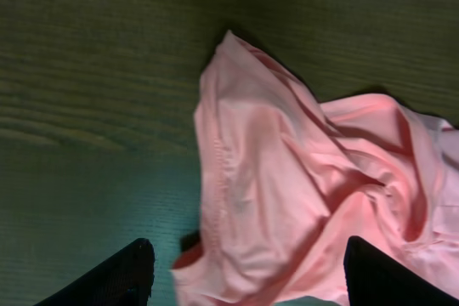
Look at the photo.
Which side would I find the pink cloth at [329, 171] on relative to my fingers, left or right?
right
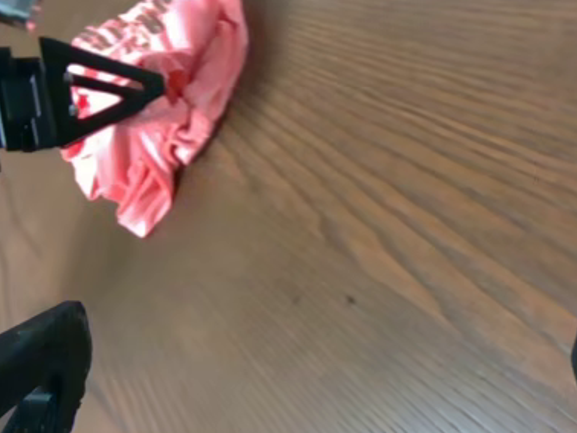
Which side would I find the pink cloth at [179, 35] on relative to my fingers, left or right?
left
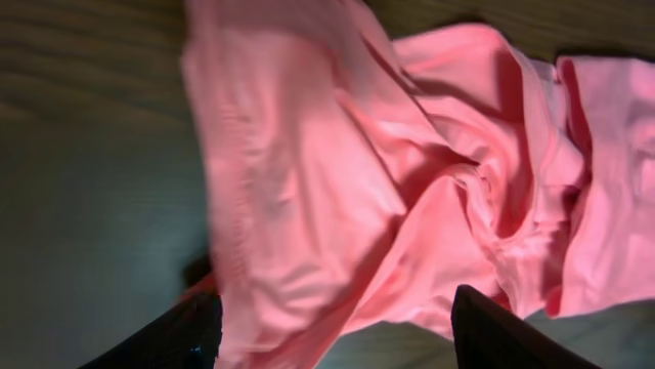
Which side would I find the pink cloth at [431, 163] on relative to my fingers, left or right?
right
